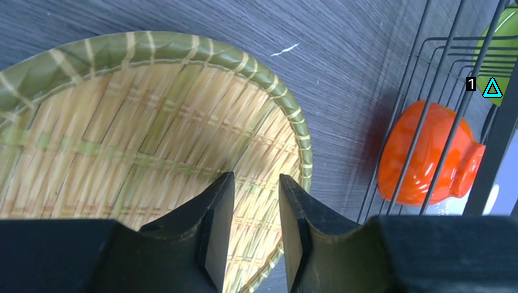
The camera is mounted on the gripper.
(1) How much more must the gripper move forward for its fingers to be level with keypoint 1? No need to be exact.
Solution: 19 cm forward.
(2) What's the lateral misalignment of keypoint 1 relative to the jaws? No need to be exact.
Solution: I'd say 30 cm right.
